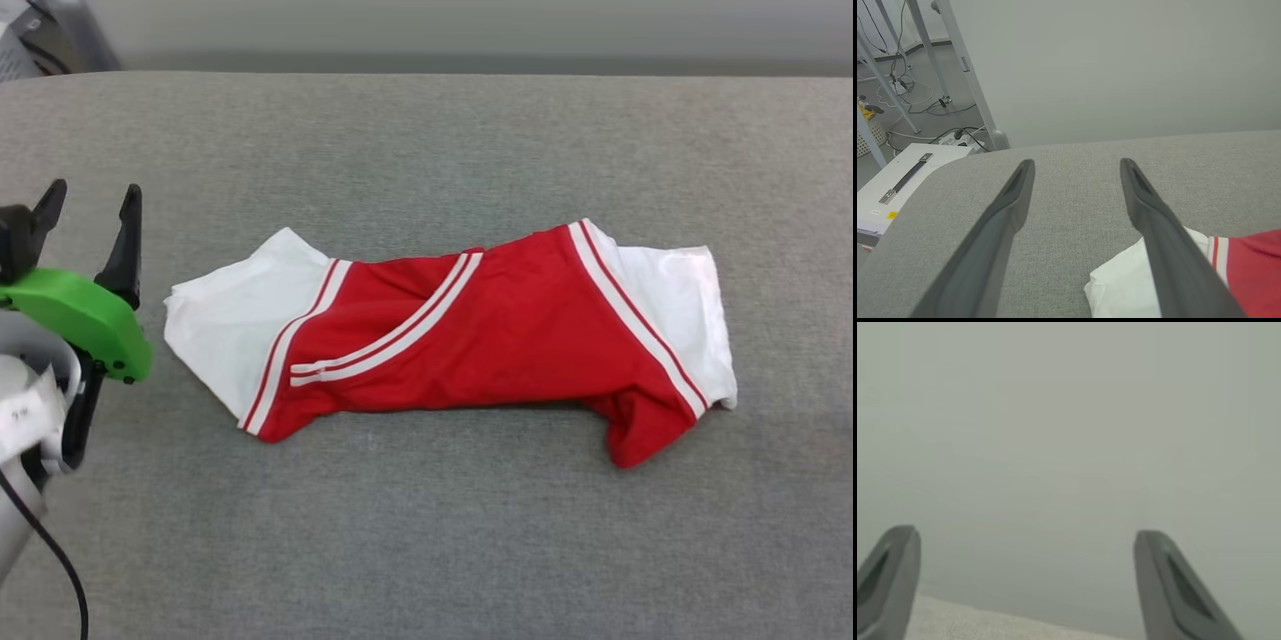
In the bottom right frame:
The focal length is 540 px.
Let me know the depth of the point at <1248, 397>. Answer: Approximately 51.2cm.
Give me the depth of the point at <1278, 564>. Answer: Approximately 57.5cm.
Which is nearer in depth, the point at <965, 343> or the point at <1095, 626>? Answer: Pretty sure it's the point at <965, 343>.
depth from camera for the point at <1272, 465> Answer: About 53.6cm from the camera.
